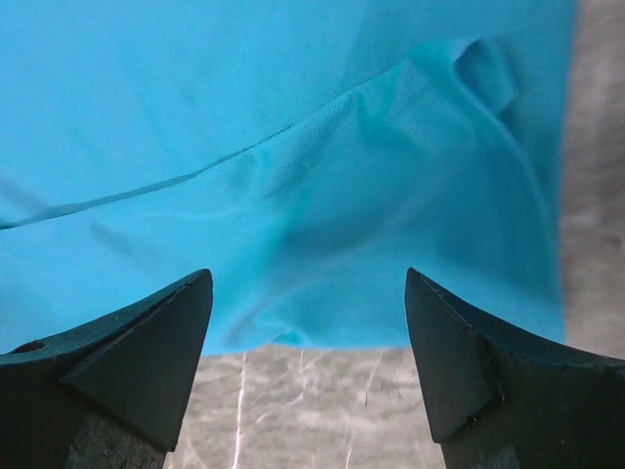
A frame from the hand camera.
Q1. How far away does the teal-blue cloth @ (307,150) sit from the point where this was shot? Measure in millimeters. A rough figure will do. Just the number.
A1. 171

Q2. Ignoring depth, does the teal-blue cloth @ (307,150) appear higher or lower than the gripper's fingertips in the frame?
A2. higher

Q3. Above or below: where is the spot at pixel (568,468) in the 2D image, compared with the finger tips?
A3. below

